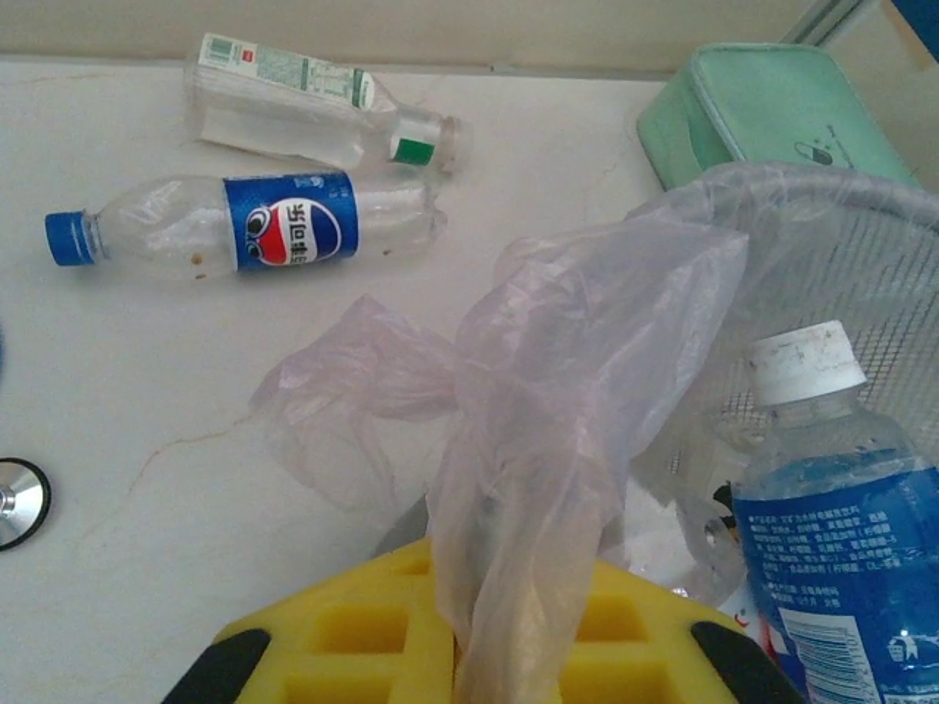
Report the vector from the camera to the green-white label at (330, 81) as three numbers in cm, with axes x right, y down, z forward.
(-9.8, -18.9, 40.2)
